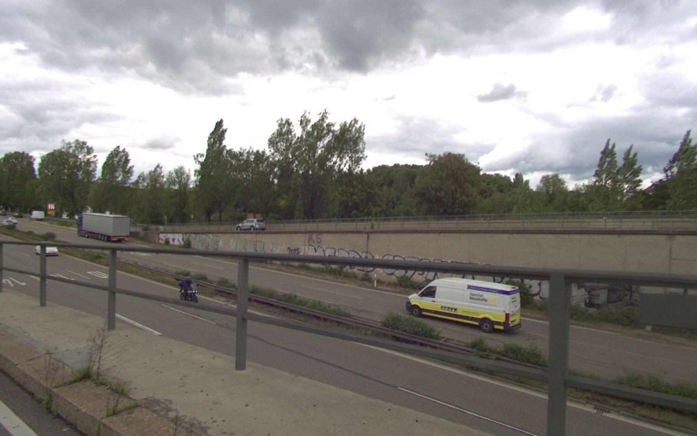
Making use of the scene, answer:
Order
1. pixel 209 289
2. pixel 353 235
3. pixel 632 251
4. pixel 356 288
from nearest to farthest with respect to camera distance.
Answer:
pixel 632 251
pixel 209 289
pixel 356 288
pixel 353 235

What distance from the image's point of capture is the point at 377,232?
40.4 m

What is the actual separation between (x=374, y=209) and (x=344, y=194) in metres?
4.03

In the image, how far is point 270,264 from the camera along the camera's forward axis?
4938 cm

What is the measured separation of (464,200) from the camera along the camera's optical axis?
146 ft

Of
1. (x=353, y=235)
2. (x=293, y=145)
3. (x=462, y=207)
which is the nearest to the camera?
(x=353, y=235)

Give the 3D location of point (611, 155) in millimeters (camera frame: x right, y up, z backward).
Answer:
(22288, 5157, -39503)

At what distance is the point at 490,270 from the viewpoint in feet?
113

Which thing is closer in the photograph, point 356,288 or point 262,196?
point 356,288

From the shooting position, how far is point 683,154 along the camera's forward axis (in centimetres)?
3640

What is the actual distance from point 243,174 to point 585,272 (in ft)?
147

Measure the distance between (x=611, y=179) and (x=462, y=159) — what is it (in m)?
13.5

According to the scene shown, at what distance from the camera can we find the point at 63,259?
47158 mm

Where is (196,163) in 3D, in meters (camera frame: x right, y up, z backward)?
(-24.76, 8.58, -70.32)

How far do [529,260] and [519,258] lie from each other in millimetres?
635

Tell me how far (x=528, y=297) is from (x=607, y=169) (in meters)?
21.3

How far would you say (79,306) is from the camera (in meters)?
26.6

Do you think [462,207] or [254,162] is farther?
[254,162]

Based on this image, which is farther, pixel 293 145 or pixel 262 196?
pixel 293 145

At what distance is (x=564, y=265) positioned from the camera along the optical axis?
31.3 meters

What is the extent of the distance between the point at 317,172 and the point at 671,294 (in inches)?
1619

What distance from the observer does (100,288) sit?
106 ft

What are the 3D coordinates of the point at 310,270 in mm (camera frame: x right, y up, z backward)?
(-3904, -5188, -45158)
